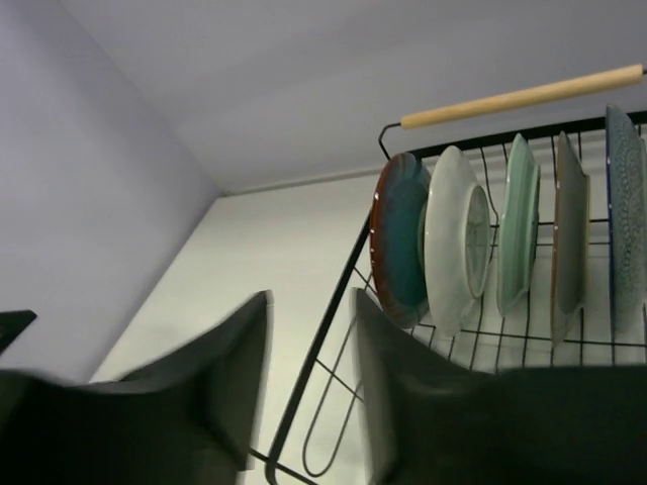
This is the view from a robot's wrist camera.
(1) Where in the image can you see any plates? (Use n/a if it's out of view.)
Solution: <455, 243>
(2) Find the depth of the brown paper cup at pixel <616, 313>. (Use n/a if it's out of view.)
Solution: n/a
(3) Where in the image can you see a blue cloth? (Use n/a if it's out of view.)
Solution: n/a
